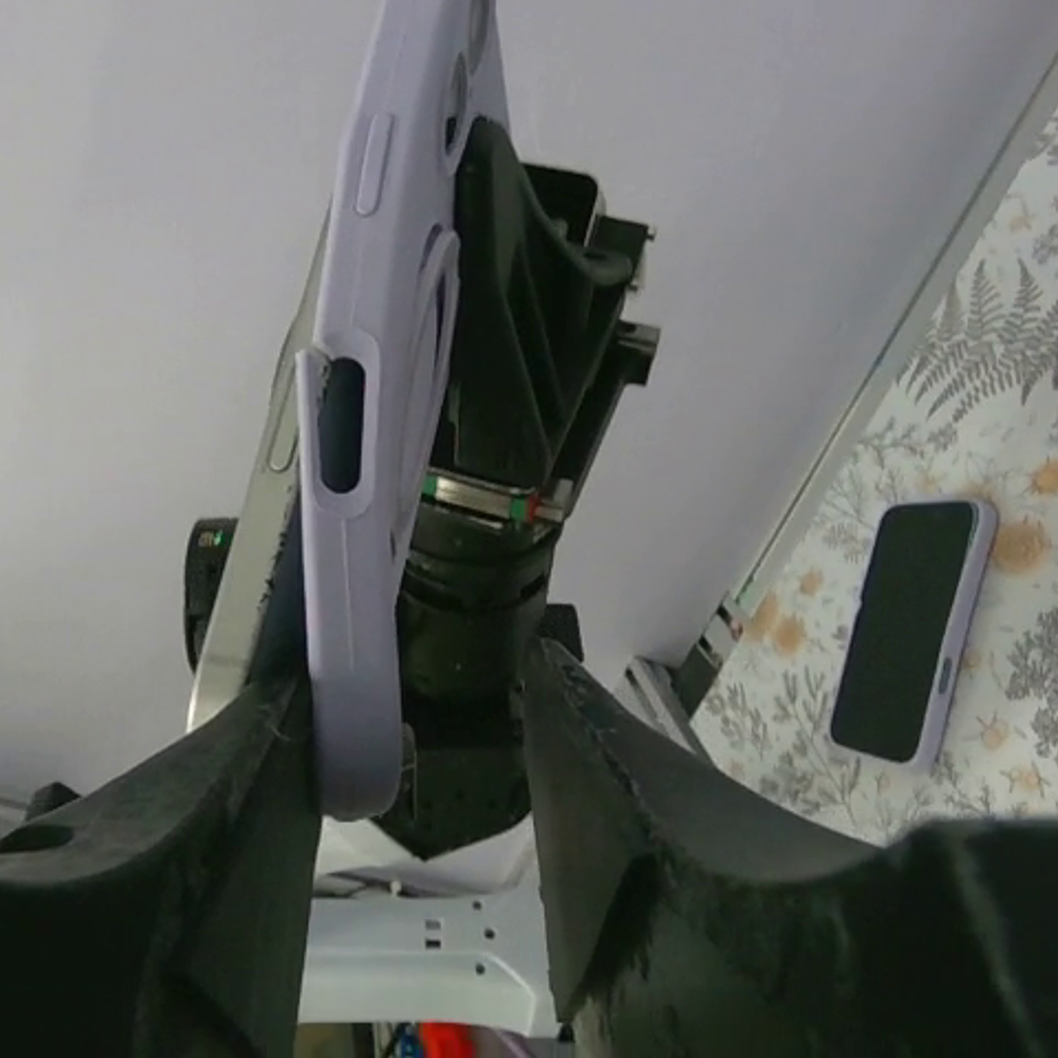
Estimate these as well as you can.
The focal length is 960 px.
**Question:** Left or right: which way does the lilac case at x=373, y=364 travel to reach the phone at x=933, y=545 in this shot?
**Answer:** Right.

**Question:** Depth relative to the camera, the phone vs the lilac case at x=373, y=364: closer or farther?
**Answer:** Farther.

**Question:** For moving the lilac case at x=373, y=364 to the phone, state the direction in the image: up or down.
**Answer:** Down.

